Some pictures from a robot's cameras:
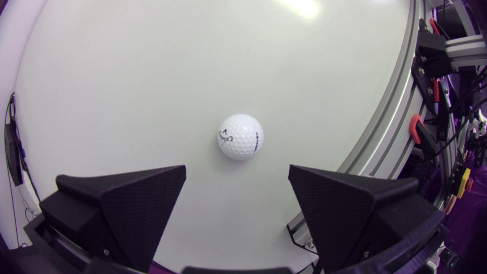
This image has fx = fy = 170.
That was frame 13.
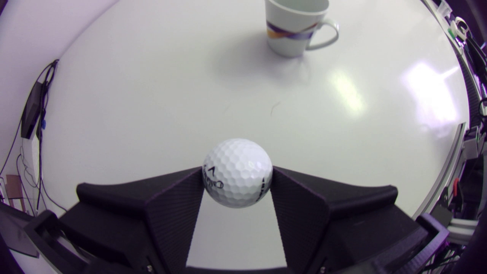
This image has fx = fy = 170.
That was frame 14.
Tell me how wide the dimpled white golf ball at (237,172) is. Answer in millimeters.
49 mm
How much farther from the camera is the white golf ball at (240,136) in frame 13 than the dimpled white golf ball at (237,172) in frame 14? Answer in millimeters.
37 mm
